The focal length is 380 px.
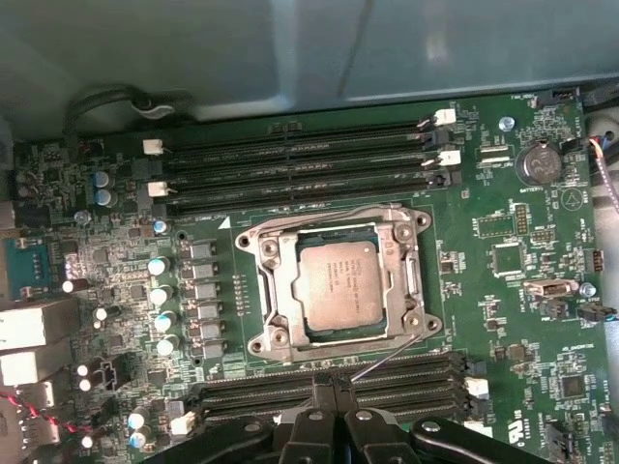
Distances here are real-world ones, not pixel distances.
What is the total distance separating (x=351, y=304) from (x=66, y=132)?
0.503 ft

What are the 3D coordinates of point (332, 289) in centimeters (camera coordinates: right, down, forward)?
(1.1, 2.7, 19.5)

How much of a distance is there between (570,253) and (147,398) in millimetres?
241

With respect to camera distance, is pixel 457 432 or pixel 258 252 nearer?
pixel 457 432

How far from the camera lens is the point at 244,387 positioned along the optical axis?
198 mm

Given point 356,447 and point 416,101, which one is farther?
point 416,101

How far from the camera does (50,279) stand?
0.645ft

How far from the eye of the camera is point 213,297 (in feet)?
0.642

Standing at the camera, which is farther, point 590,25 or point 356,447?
point 590,25

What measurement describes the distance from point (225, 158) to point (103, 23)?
9.0 centimetres

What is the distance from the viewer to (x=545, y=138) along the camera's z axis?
0.206 metres

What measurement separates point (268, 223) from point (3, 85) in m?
0.120

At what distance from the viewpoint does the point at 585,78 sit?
200mm

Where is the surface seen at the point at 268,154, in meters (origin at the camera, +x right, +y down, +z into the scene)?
(-0.022, -0.043, 0.199)

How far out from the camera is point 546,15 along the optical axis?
5.20 inches

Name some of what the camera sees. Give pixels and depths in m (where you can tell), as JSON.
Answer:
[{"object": "green board", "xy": [502, 319], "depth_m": 0.207}, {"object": "cpu cover", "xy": [335, 221], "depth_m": 0.201}, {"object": "thin wire lever", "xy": [392, 356]}]

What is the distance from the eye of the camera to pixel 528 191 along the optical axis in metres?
0.207

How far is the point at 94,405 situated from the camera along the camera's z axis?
0.648 feet
